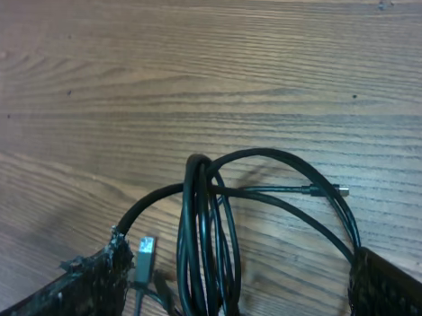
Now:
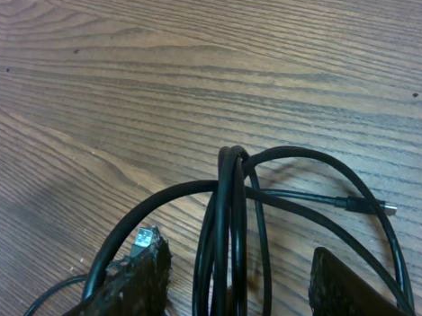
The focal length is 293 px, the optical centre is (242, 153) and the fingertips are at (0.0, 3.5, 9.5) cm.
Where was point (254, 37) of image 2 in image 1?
[221, 64]
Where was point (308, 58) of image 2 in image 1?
[266, 77]
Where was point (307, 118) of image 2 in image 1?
[271, 125]
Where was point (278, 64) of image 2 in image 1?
[243, 84]
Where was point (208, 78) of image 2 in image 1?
[186, 103]
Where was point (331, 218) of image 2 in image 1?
[293, 203]
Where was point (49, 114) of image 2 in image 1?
[50, 150]
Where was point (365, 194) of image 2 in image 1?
[318, 180]
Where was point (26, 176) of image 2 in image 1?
[35, 207]
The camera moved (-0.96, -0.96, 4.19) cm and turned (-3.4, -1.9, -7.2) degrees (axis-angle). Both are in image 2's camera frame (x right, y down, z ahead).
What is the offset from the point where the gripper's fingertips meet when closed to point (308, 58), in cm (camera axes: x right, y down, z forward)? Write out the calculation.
Match in image 1: (266, 77)
Lens distortion: small
Corrected for the turn = (266, 77) rotated by (3.4, 1.9, 7.2) degrees = (287, 62)
Disparity in x = 287 - 308 = -21 px
Pixels from centre = 287 - 242 = 45 px
Depth = (focal length × move right - pixels from centre × move ahead) / disparity = (293 × (-0.96) - 45 × 4.19) / (-21) = (-281.28 - 188.55) / (-21) = -469.83 / (-21) = 22.4 cm
Right of the camera = (x - centre x) × depth / focal length = (308 - 242) × 22.4 / 293 = 5.0 cm
Down from the camera = (y - centre y) × depth / focal length = (58 - 153) × 22.4 / 293 = -7.3 cm
Offset = (right, down, depth) - fingertips = (5.0, -7.3, 22.4) - (0.0, 3.5, 9.5) = (5.0, -10.8, 12.9) cm
Between the fingers? no
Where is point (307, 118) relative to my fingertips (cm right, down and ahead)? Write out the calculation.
Match in image 1: (271, 125)
Lens distortion: small
Corrected for the turn = (271, 125) rotated by (3.4, 1.9, 7.2) degrees = (285, 112)
Disparity in x = 285 - 307 = -22 px
Pixels from centre = 285 - 242 = 43 px
Depth = (focal length × move right - pixels from centre × move ahead) / disparity = (293 × (-0.96) - 43 × 4.19) / (-22) = (-281.28 - 180.17) / (-22) = -461.45 / (-22) = 21.0 cm
Right of the camera = (x - centre x) × depth / focal length = (307 - 242) × 21.0 / 293 = 4.7 cm
Down from the camera = (y - centre y) × depth / focal length = (118 - 153) × 21.0 / 293 = -2.5 cm
Offset = (right, down, depth) - fingertips = (4.7, -2.5, 21.0) - (0.0, 3.5, 9.5) = (4.7, -6.0, 11.5) cm
Between the fingers? no
